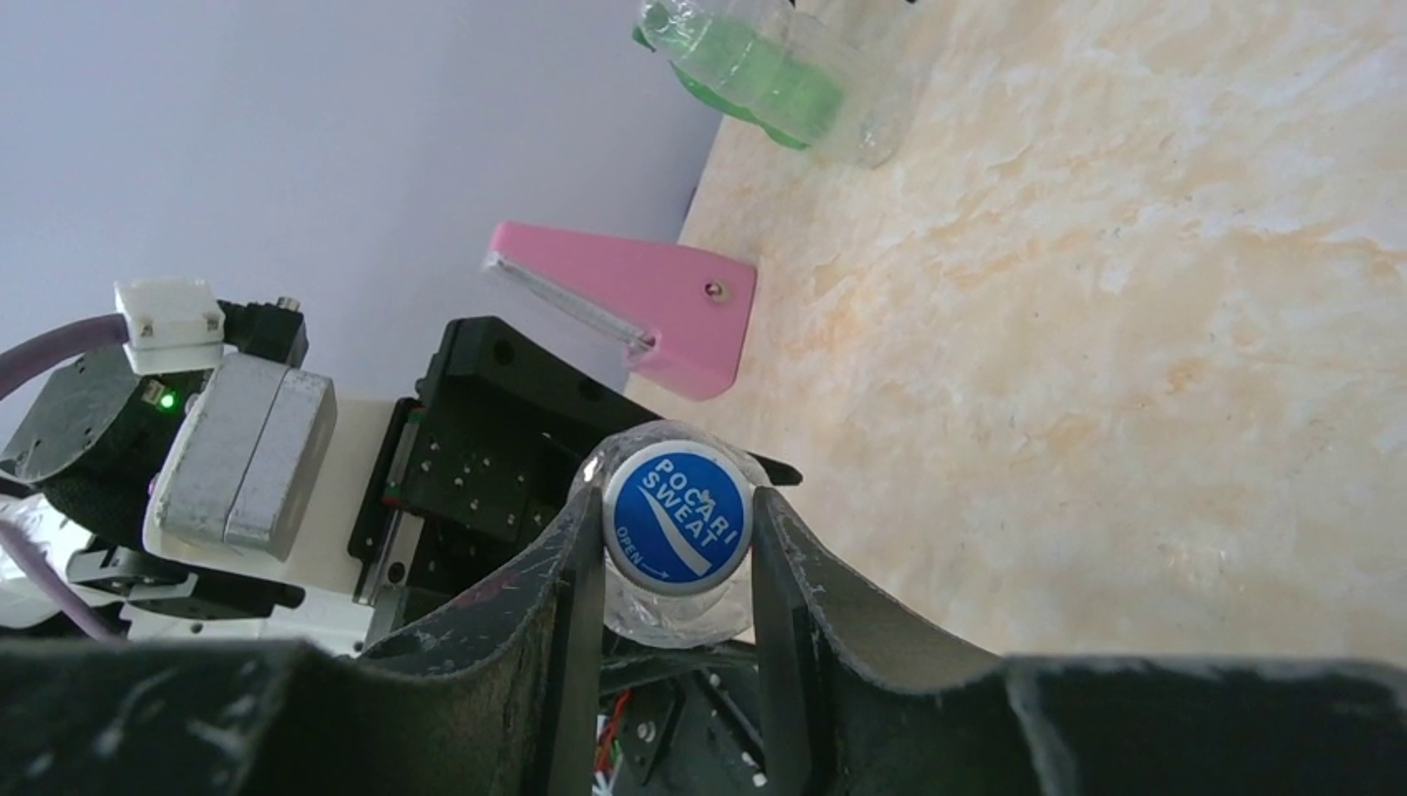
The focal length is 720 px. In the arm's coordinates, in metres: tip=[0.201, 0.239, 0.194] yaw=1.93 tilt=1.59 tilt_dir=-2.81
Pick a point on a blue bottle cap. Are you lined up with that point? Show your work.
Blue bottle cap: pixel (676, 498)
Where the gripper would land if lowered vertically: (1195, 673)
Error right in the image ~ 0.013 m, after correcting for the viewing angle (in raw pixels, the point is left of the landing spot)
Error up in the image ~ -0.010 m, after correcting for the viewing angle (in raw pixels, the point is above the landing spot)
Image right, in the arm's axes = (cos(yaw), sin(yaw)) = (cos(1.93), sin(1.93)) = (-0.352, 0.936)
Image up, in the arm's axes = (-sin(yaw), cos(yaw)) = (-0.936, -0.352)
Move = error right * image right + error up * image up = 0.013 * (-0.352, 0.936) + (-0.010) * (-0.936, -0.352) = (0.005, 0.016) m
Target = tip + move = (0.201, 0.239) + (0.005, 0.016) = (0.206, 0.255) m
Distance to move = sqrt(0.005**2 + 0.016**2) = 0.017 m
Lined up (within 0.02 m)? 0.017 < 0.02, so yes
